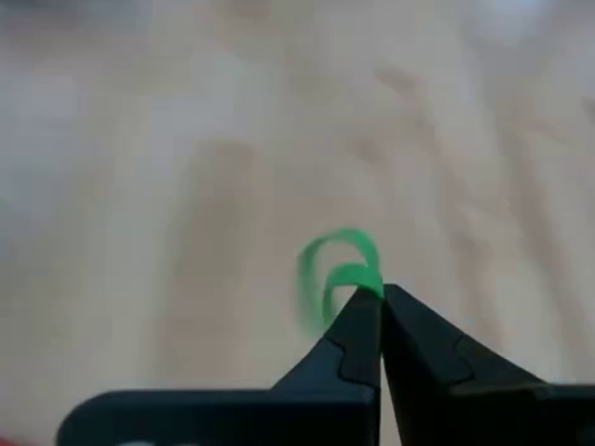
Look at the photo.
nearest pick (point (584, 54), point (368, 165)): Point (368, 165).
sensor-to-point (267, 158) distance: 29.4 cm.
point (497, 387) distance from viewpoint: 5.2 cm.
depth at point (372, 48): 35.6 cm.
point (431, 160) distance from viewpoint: 28.9 cm.
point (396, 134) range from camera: 30.3 cm.
